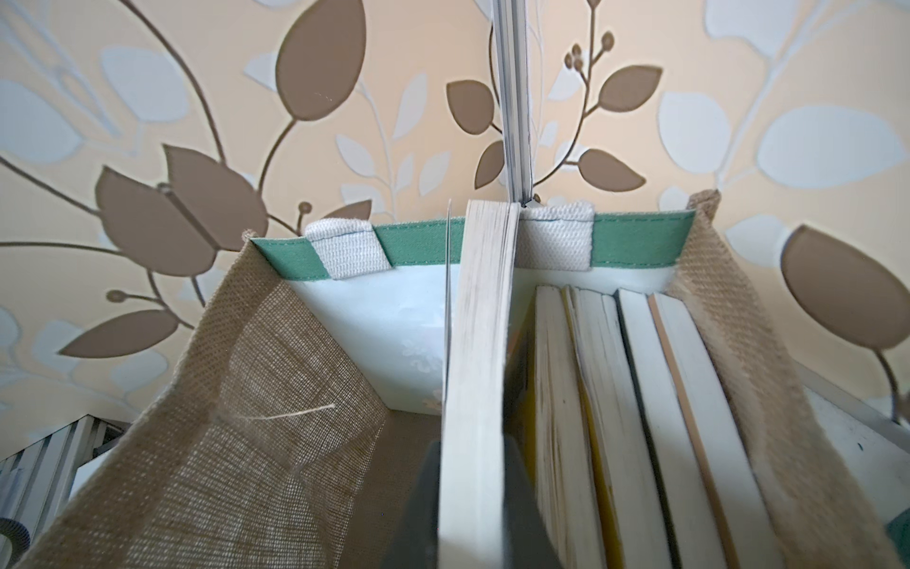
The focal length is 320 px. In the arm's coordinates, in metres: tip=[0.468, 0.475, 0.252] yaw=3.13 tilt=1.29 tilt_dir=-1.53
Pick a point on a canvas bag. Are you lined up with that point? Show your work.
Canvas bag: at (216, 489)
Going straight down, the gripper lands at: (464, 460)
Offset right in the image ~ -0.153 m
Offset up in the image ~ 0.019 m, ignoring height (the point only appears below the landing spot because of the viewpoint)
Image right, in the arm's axes = (cos(yaw), sin(yaw)) = (cos(3.13), sin(3.13)) = (-1.000, 0.012)
Image up, in the arm's axes = (-sin(yaw), cos(yaw)) = (-0.012, -1.000)
Move = offset right * image right + offset up * image up = -0.153 * (-1.000, 0.012) + 0.019 * (-0.012, -1.000) = (0.153, -0.021) m
Target = tip + move = (0.468, 0.475) + (0.153, -0.021) = (0.621, 0.454) m
Length of the move = sqrt(0.153**2 + (-0.021)**2) = 0.154 m
Lined up (within 0.02 m)? 0.154 >= 0.02, so no
